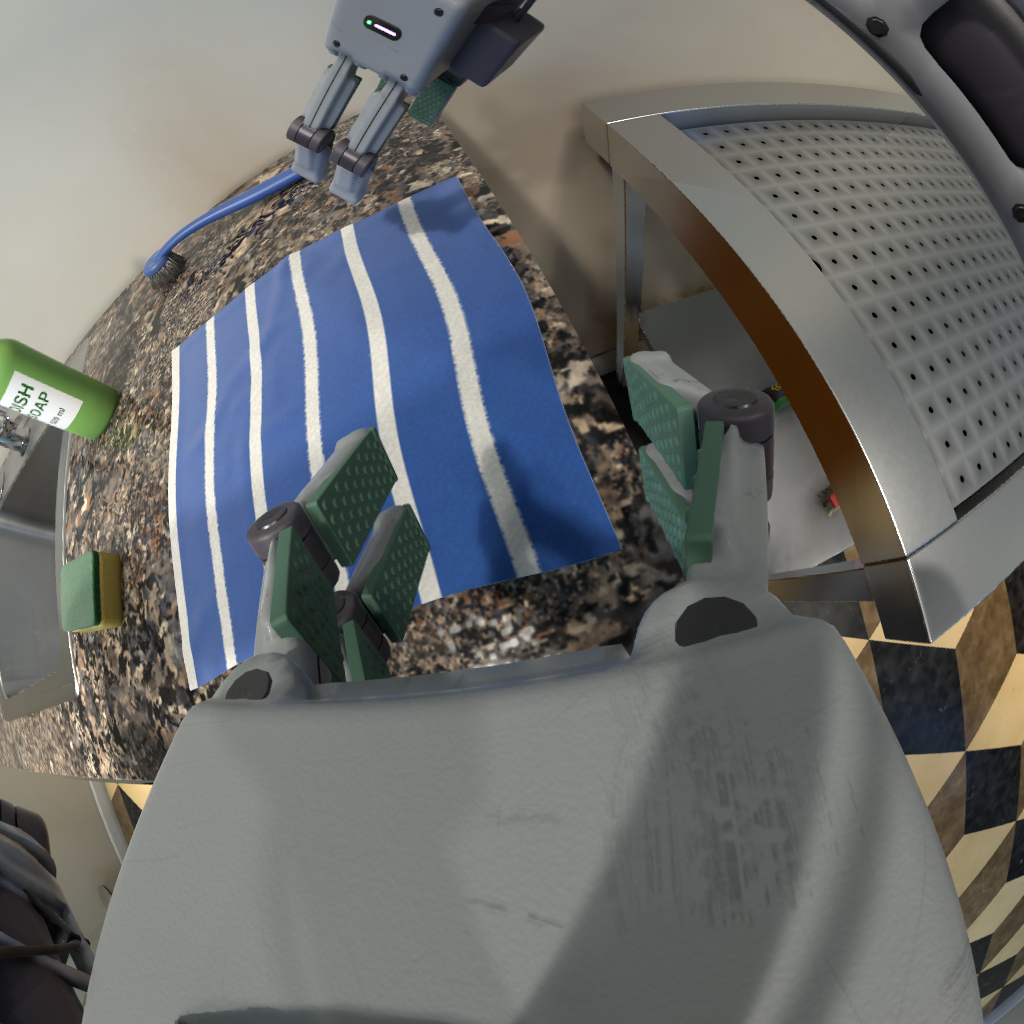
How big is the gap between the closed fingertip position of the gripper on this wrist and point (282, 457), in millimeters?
190

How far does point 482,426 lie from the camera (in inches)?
8.76

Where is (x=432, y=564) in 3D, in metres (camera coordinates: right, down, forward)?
(-0.039, 0.026, 0.214)

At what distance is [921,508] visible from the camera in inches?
9.32

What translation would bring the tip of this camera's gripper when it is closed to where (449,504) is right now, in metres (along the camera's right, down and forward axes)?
(-0.032, 0.006, 0.089)

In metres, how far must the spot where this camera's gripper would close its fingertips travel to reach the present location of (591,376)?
0.114

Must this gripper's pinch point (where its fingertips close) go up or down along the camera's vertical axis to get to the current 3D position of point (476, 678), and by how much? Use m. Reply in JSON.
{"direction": "down", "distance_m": 0.028}

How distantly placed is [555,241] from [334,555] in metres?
0.755

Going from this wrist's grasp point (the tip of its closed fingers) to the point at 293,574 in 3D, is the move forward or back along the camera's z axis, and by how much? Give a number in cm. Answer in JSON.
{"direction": "back", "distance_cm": 5.5}

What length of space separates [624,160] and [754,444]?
529 millimetres

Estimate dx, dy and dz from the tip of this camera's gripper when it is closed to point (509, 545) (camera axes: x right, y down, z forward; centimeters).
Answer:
(-0.2, 2.5, 7.9)

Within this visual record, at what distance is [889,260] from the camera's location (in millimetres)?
300

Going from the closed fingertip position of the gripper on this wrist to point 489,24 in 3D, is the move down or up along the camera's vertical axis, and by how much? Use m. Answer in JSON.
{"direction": "up", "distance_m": 0.189}

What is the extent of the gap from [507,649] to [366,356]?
18.9 centimetres

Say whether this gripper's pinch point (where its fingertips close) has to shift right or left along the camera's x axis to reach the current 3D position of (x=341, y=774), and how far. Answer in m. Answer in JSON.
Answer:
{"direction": "left", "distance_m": 0.017}

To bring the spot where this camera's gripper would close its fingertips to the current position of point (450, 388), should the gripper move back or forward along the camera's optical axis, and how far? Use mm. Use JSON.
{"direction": "forward", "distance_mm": 102}

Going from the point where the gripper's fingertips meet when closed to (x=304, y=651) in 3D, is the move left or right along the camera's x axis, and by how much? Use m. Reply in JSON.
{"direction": "left", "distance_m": 0.034}

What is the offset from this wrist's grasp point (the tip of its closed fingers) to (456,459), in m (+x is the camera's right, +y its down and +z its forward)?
(-0.029, -0.017, 0.093)

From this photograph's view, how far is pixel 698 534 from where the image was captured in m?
0.051

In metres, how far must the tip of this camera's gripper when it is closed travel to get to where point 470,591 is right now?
0.095
